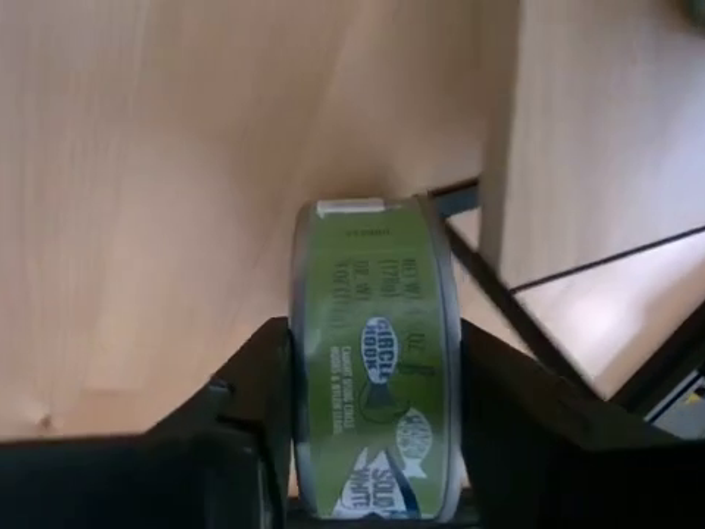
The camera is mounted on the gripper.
Query: From where this photo was taken, how far away is the green-labelled tin near (373, 369)?
Result: 8.7 centimeters
Query: From where this photo was taken, how far away is point (422, 294)?
Result: 9.1 centimeters
Query: From where this photo was taken, how far away is point (413, 485)?
Result: 8.8 centimeters
Query: From where this photo was taken, how far away is the labelled side wall near (369, 315)?
Result: 8.9 centimeters
Query: From where this photo was taken, how far away is point (569, 487)?
Result: 5.9 centimeters
Query: From where this photo was taken, how far away is point (250, 351)?
Result: 8.6 centimeters
